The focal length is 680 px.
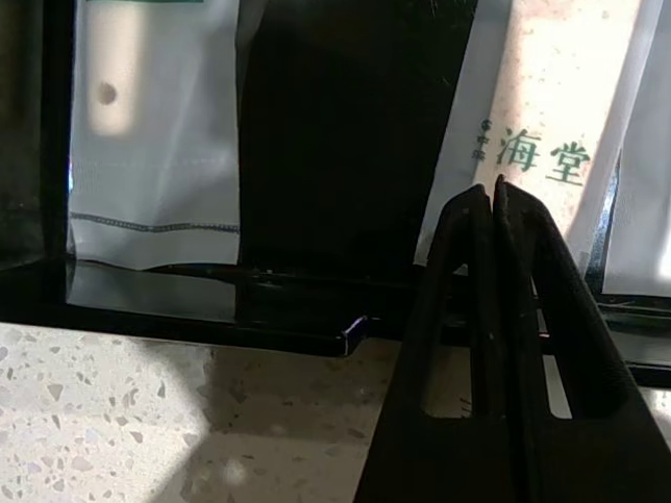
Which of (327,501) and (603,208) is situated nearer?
(603,208)

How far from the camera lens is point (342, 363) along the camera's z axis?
0.18m

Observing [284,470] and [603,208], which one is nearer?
[603,208]

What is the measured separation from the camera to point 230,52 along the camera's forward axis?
162 mm

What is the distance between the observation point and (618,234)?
147 millimetres

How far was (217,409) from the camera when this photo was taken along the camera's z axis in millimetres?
185

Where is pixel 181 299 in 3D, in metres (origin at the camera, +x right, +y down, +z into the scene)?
(-0.031, 0.010, 0.145)

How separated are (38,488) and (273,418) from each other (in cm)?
6.9

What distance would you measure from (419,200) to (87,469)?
11.6cm

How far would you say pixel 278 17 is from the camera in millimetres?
161

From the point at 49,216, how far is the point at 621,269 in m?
0.13

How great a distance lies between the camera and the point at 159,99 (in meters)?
0.16

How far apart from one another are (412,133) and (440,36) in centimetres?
2.3

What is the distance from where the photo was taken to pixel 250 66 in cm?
16.4

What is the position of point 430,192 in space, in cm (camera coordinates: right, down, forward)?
(2.3, -1.4, 15.8)

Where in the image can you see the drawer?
(112, 323)

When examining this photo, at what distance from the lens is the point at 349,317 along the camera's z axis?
136mm

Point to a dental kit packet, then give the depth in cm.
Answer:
[154,67], 16.1 cm

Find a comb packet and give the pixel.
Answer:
[545,67]
